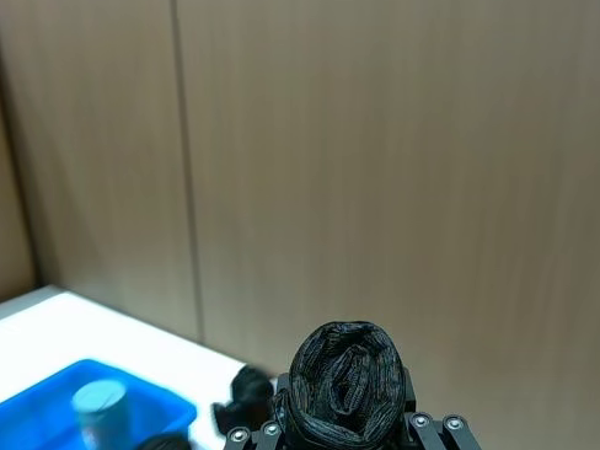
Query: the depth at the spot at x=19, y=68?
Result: About 76.2cm.
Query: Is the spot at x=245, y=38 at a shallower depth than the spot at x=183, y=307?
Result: Yes.
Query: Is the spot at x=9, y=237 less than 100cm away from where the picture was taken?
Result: Yes.
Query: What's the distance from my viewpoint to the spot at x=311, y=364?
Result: About 14.0cm.
